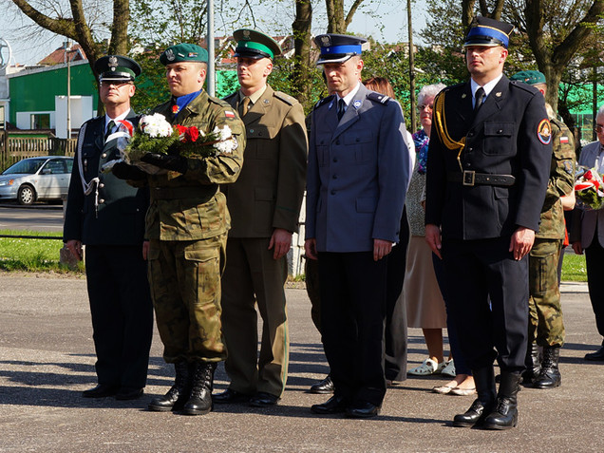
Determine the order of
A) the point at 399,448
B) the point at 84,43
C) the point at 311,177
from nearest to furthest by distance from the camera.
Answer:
the point at 399,448, the point at 311,177, the point at 84,43

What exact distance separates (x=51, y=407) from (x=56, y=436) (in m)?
1.40

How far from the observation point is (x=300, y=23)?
42.0 metres

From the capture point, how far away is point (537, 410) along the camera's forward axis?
10.7 metres

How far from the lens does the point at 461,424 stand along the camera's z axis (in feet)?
32.4

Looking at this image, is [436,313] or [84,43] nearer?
[436,313]

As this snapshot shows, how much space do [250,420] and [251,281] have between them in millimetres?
1400

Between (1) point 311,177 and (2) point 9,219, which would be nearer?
(1) point 311,177

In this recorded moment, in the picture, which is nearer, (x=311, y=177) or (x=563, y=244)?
(x=311, y=177)

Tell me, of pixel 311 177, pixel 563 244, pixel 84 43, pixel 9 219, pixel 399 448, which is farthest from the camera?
pixel 9 219

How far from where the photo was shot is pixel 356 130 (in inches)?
416

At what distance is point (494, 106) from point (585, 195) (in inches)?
164

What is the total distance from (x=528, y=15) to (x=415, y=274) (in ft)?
86.4

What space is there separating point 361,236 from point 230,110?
109cm

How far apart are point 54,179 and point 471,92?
166 ft

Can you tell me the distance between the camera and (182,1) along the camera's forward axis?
40.7 metres

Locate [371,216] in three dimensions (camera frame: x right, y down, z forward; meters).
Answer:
(0.41, -0.06, 10.47)

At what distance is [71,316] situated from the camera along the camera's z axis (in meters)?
18.6

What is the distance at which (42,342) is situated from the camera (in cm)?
1546

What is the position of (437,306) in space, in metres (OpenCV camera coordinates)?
(1.00, 0.59, 13.18)

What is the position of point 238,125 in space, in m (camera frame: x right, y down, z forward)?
(-0.37, -0.59, 10.53)

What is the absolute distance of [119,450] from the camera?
8.72 m

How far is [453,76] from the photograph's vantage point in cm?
7934
